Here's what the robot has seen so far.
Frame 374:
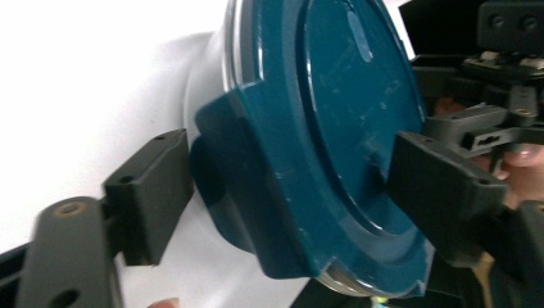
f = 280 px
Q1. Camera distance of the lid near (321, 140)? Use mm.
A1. about 78 mm

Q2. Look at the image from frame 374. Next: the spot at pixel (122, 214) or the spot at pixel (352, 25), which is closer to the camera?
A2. the spot at pixel (122, 214)

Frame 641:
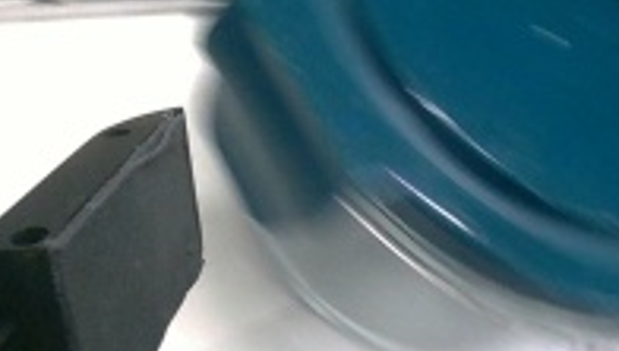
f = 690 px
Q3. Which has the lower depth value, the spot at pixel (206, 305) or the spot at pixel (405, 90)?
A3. the spot at pixel (405, 90)

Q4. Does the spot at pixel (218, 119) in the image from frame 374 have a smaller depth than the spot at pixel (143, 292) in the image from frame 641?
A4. yes

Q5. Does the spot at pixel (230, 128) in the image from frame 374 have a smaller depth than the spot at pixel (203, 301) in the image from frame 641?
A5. yes

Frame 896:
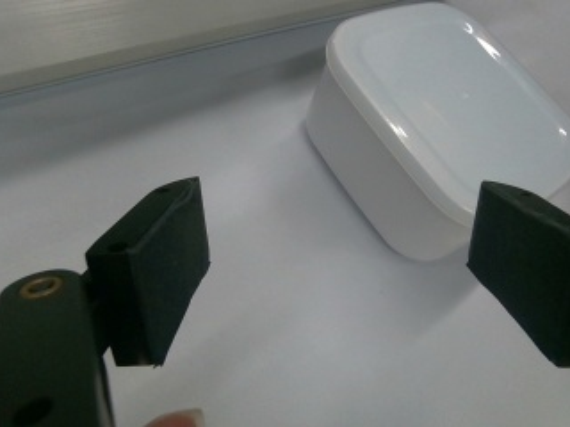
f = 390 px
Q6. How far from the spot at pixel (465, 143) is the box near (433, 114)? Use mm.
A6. about 20 mm

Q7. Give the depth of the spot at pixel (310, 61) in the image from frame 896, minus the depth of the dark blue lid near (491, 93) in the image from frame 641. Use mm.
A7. 121 mm

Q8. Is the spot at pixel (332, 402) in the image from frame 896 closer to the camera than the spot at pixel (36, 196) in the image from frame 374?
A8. no

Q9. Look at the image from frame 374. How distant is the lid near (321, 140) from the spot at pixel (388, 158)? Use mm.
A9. about 40 mm

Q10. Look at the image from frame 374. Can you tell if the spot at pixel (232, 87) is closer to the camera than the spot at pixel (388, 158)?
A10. yes

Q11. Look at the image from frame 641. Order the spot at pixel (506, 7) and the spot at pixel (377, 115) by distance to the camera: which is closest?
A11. the spot at pixel (377, 115)

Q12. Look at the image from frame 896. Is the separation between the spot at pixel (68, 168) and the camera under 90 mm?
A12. no

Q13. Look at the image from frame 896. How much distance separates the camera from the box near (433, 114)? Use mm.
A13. about 173 mm

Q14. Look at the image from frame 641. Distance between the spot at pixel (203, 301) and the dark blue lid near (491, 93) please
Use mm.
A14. about 266 mm

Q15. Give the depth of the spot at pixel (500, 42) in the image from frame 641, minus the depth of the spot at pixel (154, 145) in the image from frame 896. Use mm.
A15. -48 mm

